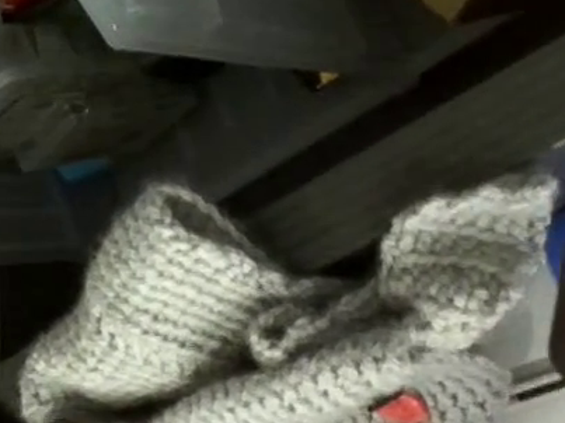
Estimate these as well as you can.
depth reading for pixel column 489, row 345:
15.6 inches
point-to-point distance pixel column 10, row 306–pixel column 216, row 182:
6.8 inches
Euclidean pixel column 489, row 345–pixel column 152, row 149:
16.7 inches
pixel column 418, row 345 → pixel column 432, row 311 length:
0.6 inches
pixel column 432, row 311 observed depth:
11.7 inches
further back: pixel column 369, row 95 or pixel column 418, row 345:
pixel column 369, row 95
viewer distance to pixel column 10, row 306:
27.4 inches
